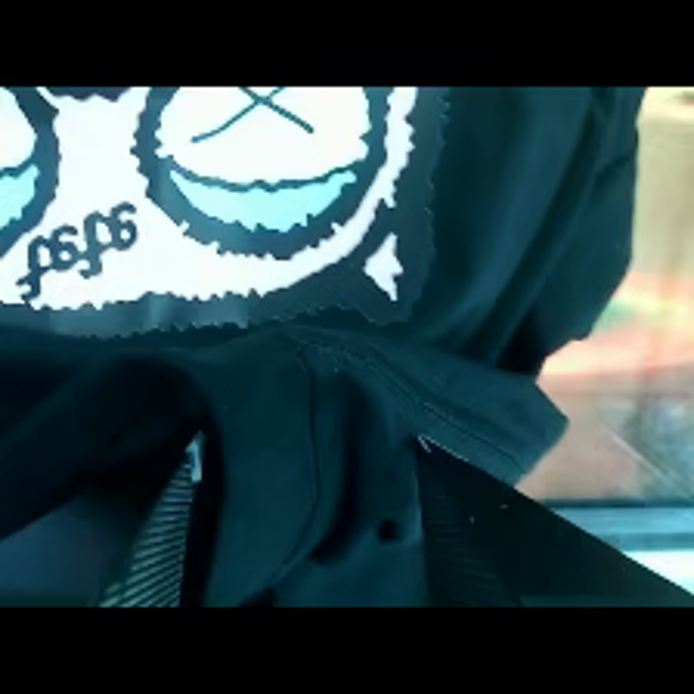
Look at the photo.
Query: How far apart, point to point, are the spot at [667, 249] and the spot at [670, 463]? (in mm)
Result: 97 mm.
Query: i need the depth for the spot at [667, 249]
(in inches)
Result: 10.8 in.
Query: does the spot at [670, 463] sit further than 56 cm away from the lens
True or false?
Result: False.
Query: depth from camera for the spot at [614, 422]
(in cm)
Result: 30.1 cm.
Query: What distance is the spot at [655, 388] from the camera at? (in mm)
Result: 297 mm.
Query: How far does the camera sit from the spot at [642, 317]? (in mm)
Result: 284 mm.
